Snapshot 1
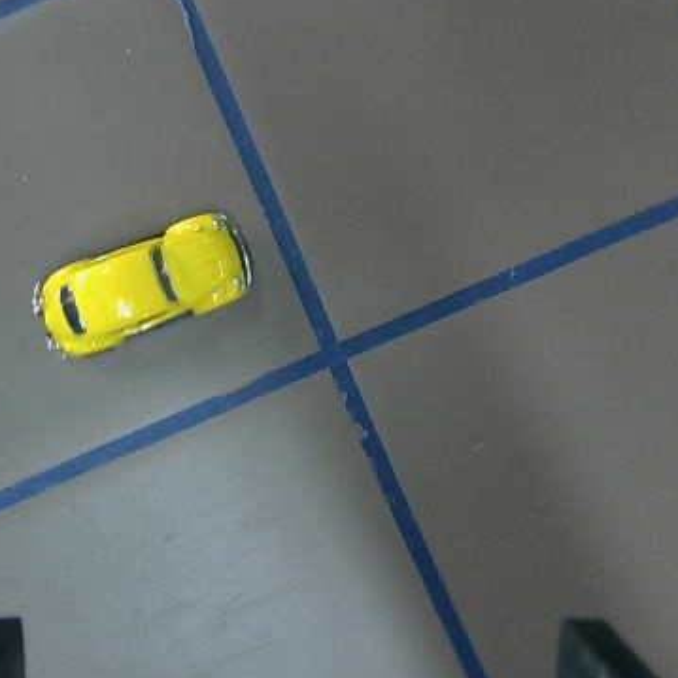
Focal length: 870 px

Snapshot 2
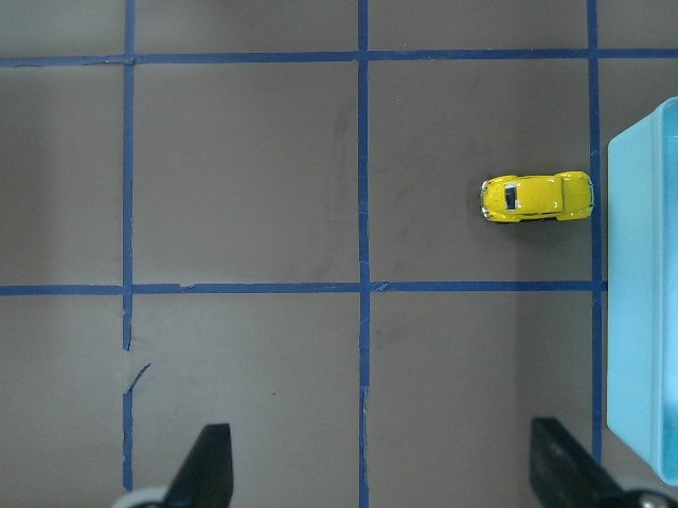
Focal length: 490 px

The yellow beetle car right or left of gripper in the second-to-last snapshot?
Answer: Left.
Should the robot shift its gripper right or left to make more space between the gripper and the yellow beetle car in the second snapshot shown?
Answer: Left.
